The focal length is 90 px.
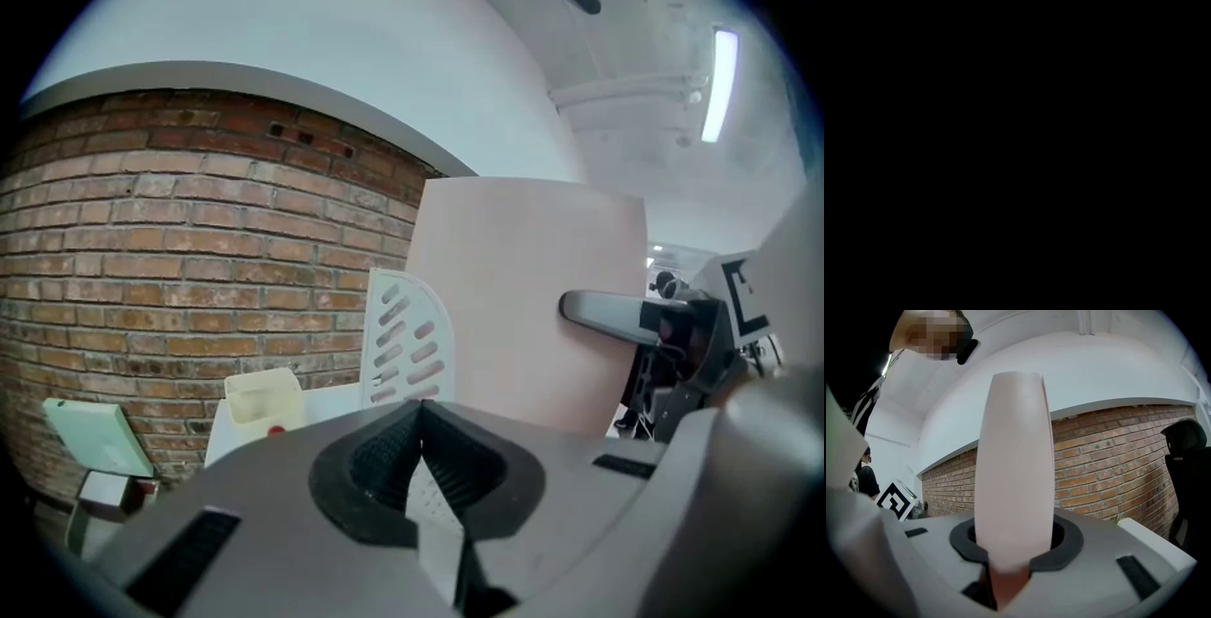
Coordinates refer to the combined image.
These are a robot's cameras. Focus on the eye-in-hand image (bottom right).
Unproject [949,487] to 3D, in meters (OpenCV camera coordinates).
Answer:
(-0.813, 0.313, 0.906)

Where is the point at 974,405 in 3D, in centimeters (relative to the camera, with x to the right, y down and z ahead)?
(-41.3, -52.4, 73.0)

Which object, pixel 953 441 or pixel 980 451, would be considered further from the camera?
pixel 953 441

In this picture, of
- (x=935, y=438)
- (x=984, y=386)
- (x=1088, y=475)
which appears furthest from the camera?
(x=935, y=438)

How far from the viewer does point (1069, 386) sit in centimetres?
42.8

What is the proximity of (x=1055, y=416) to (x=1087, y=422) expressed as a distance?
9.01 inches

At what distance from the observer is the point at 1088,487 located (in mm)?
436

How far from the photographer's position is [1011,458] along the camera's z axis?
62mm

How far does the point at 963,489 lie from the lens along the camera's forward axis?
0.80m

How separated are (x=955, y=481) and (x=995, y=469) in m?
1.06

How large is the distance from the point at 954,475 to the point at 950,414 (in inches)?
30.35

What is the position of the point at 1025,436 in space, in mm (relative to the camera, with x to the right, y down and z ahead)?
(6, -18, 65)

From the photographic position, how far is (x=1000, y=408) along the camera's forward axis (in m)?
0.07

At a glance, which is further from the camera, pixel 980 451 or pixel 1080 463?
pixel 1080 463

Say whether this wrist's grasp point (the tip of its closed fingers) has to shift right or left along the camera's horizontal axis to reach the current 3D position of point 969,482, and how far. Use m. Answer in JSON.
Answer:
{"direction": "left", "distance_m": 0.450}

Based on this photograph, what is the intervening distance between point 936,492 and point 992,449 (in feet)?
5.34

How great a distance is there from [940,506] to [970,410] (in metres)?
1.30

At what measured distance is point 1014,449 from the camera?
6.3 cm

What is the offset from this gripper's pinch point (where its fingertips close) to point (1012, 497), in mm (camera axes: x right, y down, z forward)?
(4, -29, -50)

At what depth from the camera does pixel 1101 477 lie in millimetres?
413

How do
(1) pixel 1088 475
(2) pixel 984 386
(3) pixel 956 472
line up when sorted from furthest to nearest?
(3) pixel 956 472 → (2) pixel 984 386 → (1) pixel 1088 475

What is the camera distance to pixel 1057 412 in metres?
0.46

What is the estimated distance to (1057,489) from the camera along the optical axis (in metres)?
0.50

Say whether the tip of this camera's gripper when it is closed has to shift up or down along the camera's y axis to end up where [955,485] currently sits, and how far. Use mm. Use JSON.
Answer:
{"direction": "down", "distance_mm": 218}

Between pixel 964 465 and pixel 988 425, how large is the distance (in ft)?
3.10

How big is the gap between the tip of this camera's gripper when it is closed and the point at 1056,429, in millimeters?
586

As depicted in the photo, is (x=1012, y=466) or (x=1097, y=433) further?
(x=1097, y=433)
